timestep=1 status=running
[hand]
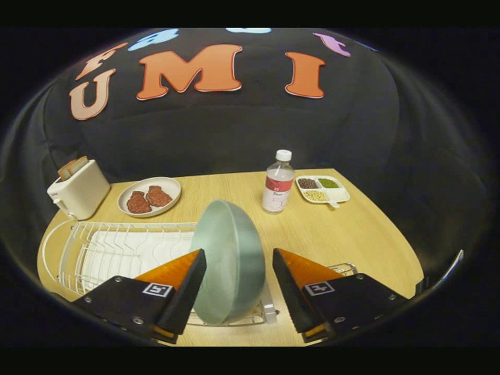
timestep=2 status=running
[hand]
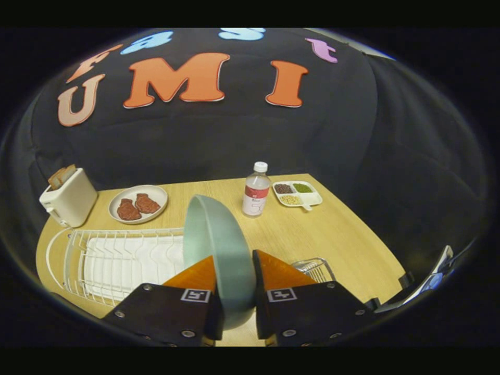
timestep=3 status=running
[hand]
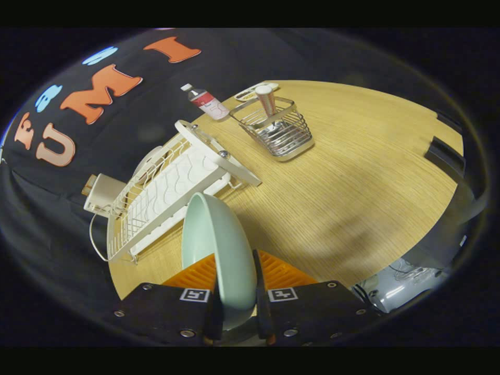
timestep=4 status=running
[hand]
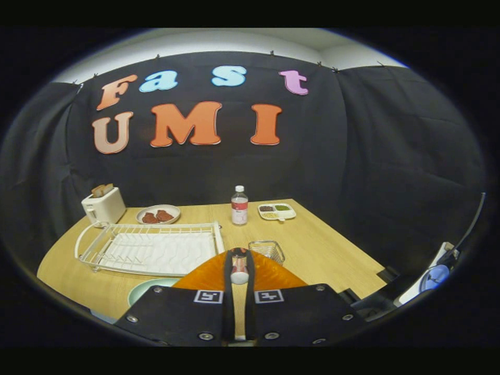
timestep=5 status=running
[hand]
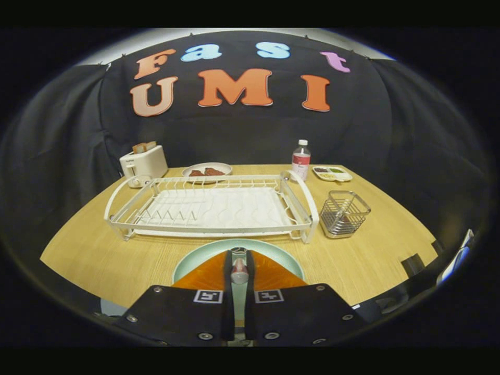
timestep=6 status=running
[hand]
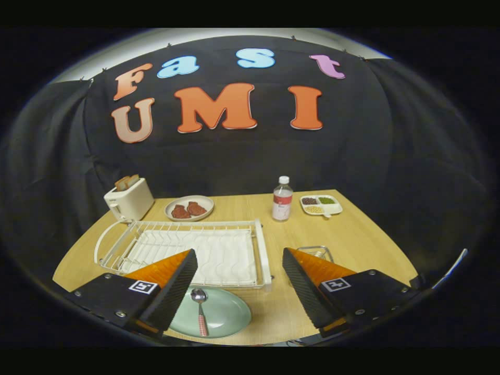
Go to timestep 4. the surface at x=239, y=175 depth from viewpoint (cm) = 88.0
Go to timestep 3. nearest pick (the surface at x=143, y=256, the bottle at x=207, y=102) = surface at x=143, y=256
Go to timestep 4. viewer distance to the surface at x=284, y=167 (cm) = 91.8
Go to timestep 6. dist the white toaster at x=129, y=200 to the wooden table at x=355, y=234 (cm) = 79.2
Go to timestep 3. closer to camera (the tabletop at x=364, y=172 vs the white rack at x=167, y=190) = tabletop
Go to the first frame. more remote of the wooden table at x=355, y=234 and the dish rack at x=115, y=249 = wooden table
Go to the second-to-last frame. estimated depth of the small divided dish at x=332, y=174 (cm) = 65.9
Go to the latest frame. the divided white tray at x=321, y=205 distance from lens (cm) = 61.8
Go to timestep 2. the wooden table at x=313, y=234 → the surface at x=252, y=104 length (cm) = 52.8
